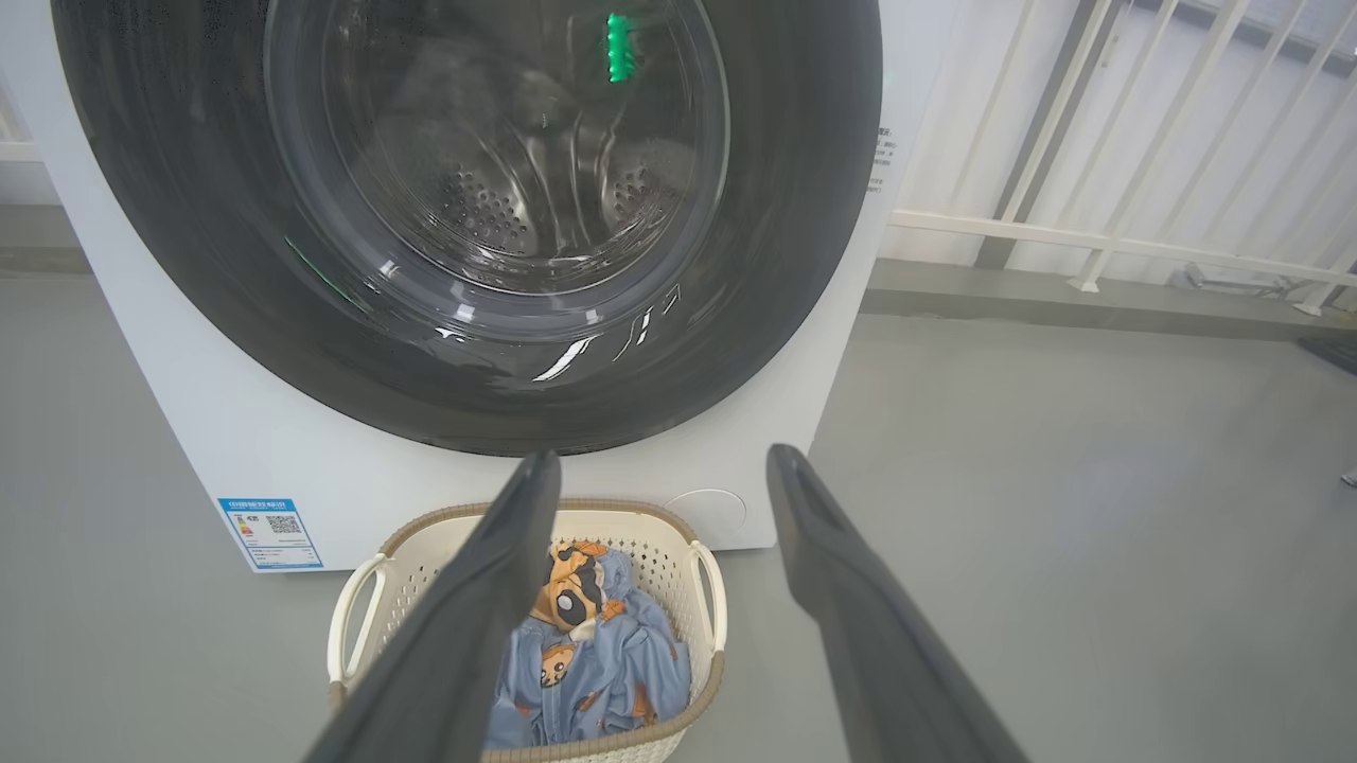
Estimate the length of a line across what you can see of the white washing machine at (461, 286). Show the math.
True size ≈ 57.3 cm
Edges: (102, 286), (864, 286)
Size in pixels = 864 - 102 = 762 px
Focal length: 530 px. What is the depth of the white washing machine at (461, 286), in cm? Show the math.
Depth = focal length · true size / size in pixels = 530 · 57.3 / 762 = 39.9 cm
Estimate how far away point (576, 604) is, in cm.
48.8
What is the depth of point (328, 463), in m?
0.461
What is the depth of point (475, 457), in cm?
48.4
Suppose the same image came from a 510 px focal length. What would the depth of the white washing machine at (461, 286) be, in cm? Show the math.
Depth = focal length · true size / size in pixels = 510 · 57.3 / 762 = 38.4 cm
